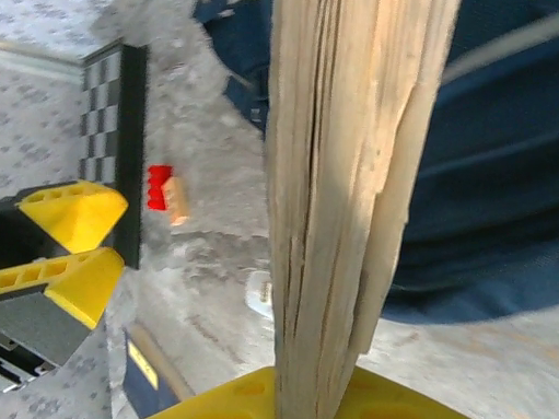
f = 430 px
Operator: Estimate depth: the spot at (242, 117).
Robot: 19.3 inches
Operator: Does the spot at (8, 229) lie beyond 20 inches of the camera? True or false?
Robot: false
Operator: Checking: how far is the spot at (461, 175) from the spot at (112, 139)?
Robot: 22.9 inches
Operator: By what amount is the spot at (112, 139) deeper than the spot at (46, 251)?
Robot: 15.2 inches
